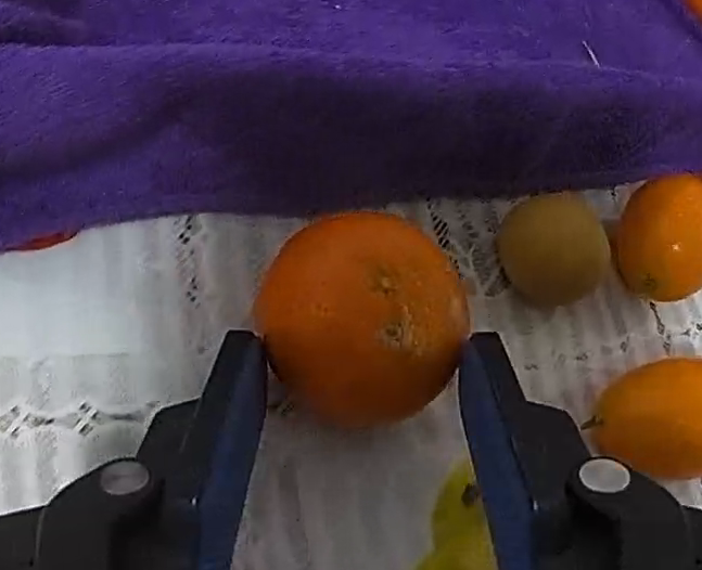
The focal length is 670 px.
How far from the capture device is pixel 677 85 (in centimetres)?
16.1

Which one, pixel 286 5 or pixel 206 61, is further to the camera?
pixel 286 5

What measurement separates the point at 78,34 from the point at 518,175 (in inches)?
4.38

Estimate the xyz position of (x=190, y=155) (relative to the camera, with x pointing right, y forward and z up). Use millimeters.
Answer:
(-32, 130, 26)

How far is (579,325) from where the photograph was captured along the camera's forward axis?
0.550 ft

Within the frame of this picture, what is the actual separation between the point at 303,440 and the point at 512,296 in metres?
0.065

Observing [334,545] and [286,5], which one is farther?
[286,5]

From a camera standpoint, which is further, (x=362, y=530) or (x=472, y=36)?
(x=472, y=36)

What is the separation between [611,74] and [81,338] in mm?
137

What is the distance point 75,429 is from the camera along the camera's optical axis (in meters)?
0.120

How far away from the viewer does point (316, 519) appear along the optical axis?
129 millimetres

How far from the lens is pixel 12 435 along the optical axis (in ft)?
0.379

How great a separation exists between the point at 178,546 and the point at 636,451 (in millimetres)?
109

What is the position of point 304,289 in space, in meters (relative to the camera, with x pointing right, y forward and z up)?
(-0.008, 0.116, -0.001)

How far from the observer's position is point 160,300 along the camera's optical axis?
136 mm

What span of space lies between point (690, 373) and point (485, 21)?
4.75 inches

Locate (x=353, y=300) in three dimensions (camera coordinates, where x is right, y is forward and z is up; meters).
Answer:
(0.000, 0.113, -0.003)

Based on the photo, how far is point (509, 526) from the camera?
0.083 m

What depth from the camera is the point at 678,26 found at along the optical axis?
230 millimetres

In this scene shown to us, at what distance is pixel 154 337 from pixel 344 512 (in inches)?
2.05

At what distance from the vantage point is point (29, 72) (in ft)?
0.339
